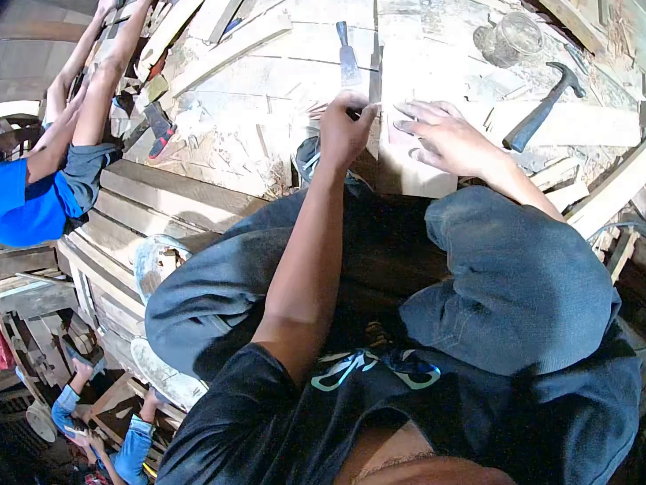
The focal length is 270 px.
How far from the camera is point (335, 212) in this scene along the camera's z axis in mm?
358

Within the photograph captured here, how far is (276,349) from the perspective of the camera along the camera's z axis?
0.905ft

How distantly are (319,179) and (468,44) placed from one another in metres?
0.513

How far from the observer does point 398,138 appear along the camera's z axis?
408 millimetres

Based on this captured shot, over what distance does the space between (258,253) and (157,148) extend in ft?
2.002

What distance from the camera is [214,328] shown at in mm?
298

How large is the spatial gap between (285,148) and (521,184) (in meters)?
0.518

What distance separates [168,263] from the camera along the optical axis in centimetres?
50.9

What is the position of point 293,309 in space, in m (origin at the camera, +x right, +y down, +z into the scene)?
(-0.037, 0.082, 0.324)

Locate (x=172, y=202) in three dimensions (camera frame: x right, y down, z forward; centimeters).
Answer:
(-38.9, -10.0, 61.2)

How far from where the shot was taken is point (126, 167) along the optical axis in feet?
2.302

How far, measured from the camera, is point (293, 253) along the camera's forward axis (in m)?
0.347

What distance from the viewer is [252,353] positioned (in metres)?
0.262

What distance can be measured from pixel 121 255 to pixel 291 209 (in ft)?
2.490

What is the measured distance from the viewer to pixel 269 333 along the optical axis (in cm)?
29.9

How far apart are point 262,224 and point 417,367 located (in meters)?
0.312

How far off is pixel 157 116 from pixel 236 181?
1.176 ft

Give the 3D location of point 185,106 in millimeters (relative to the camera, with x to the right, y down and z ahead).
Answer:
(-410, -387, 637)
